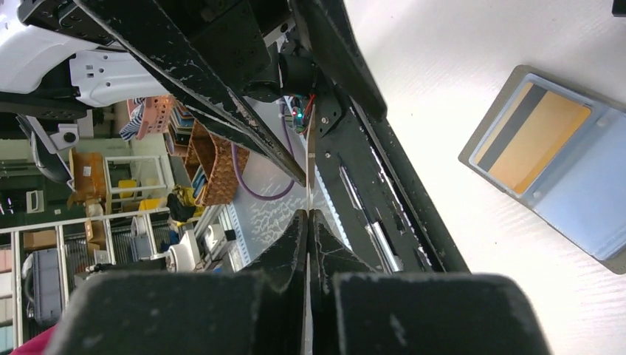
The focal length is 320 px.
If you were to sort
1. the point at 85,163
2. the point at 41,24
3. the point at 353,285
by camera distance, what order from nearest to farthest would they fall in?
the point at 353,285 < the point at 41,24 < the point at 85,163

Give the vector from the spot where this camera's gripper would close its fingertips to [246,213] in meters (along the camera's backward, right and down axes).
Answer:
(-0.611, -0.152, 0.066)

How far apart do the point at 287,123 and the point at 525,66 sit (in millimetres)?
386

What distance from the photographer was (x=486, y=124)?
308 mm

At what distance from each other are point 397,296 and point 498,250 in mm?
339

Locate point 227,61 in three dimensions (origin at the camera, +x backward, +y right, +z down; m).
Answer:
(-0.162, -0.043, -0.060)

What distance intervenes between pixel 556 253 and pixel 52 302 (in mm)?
3655

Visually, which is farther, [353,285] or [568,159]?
[568,159]

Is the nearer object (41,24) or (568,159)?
(41,24)

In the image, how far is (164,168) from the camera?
13.879 ft

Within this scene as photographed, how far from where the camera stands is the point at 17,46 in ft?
0.862

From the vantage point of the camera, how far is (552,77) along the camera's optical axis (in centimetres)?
26.8

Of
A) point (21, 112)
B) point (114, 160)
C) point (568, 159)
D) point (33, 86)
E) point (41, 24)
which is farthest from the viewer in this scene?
point (114, 160)

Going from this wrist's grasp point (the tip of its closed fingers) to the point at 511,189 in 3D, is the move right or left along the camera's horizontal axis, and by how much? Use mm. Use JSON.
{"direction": "right", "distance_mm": 187}

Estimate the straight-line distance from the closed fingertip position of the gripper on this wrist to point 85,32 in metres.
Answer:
0.231

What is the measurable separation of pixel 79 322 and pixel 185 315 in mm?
11

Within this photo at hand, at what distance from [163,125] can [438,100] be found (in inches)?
29.68

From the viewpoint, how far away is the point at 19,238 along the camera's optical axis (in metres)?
2.956

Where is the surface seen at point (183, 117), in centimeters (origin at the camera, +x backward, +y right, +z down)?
(-77.2, -31.0, -14.7)

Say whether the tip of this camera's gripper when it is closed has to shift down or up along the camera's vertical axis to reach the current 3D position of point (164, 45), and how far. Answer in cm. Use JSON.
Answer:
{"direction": "up", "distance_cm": 7.0}

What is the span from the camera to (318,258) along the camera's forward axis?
0.289 ft

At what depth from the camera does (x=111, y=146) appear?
170.60 inches

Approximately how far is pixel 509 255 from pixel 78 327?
0.356m

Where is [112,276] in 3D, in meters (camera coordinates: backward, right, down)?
(-0.035, -0.022, 0.011)

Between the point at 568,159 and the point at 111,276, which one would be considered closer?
the point at 111,276

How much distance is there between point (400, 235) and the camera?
1.352ft

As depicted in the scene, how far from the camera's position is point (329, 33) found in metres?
0.144
